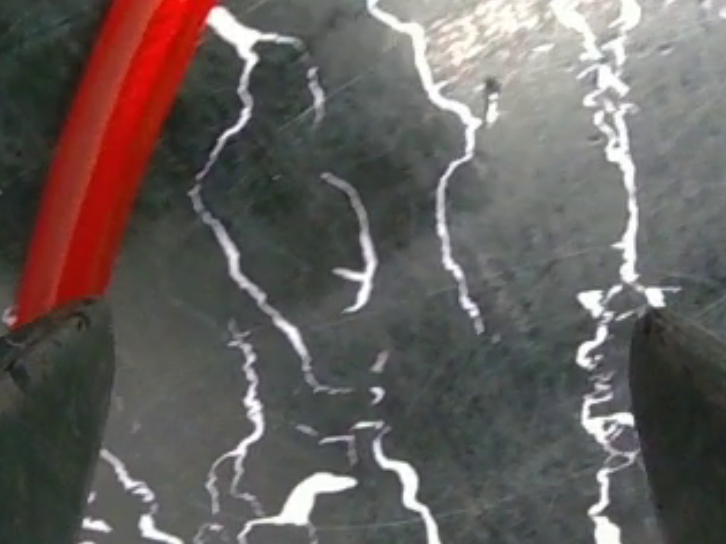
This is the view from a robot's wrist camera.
What's the depth of the point at x=713, y=459 in this frame? Round it. Write numbers in words.
four inches
What's the spatial distance between the point at x=399, y=416 and the point at x=427, y=72? Round it. Write numbers in words.
three inches
What's the as-the-crow-flies distance from the point at x=363, y=501 to the point at x=413, y=137? Round it. Write numbers in words.
three inches
Which is at a greater distance from the camera, the point at x=399, y=416 or the point at x=413, y=137?
the point at x=399, y=416
